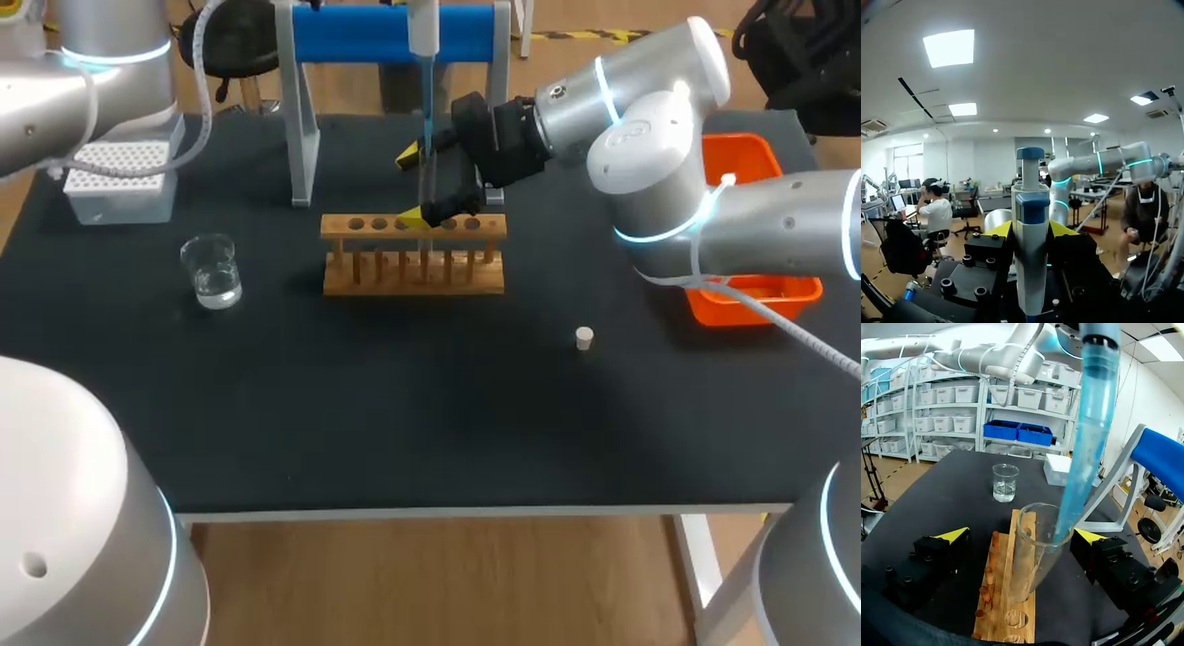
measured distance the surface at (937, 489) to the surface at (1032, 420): 201.3cm
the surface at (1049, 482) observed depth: 47.3cm
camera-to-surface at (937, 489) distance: 36.4cm
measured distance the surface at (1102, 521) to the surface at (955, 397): 210.9cm
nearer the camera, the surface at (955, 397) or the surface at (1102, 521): the surface at (1102, 521)
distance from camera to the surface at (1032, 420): 205.3cm
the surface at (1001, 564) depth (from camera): 20.1cm
